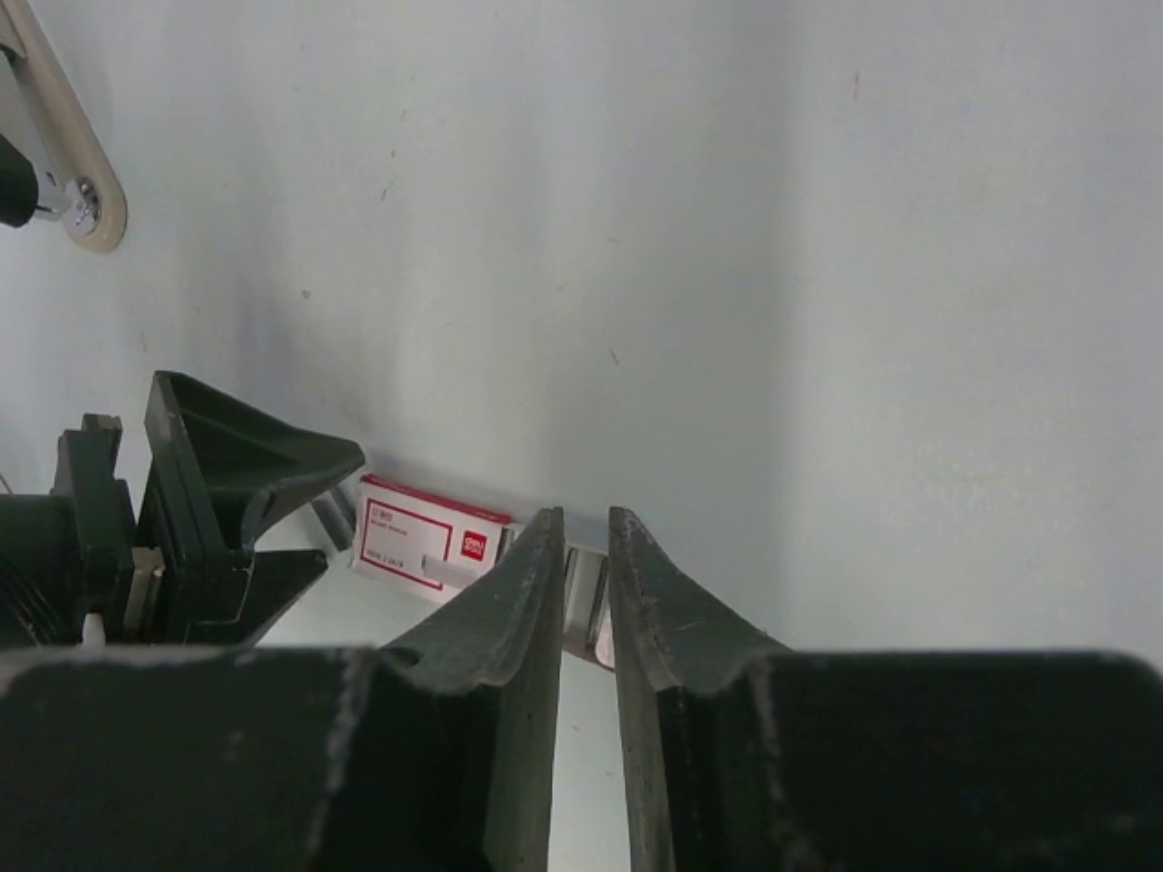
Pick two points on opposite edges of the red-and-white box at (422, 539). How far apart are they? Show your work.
Actual span: about 4.1 cm
Opposite edges: (408, 589), (436, 497)
Apparent span = sqrt((436 - 408)^2 + (589 - 497)^2) = 96 px
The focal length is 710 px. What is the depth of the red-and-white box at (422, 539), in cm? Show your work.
Distance from the camera = focal length * actual span / apparent span = 710 * 4.1 / 96 = 30.3 cm
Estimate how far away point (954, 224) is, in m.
0.215
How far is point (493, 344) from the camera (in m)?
0.279
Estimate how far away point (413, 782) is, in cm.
4.3
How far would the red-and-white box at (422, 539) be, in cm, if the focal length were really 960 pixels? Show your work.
Distance from the camera = focal length * actual span / apparent span = 960 * 4.1 / 96 = 41.0 cm
